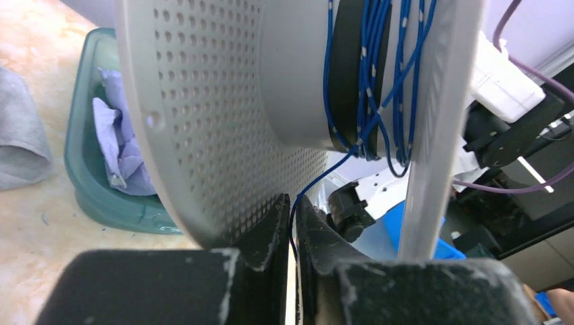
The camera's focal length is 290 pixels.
If the two vertical halves of the frame changed places, would the part of the teal bin @ (x=134, y=213) be found to the right of the centre line?

yes

If the camera had to dodge the teal bin @ (x=134, y=213), which way should it dodge, right or left?

right

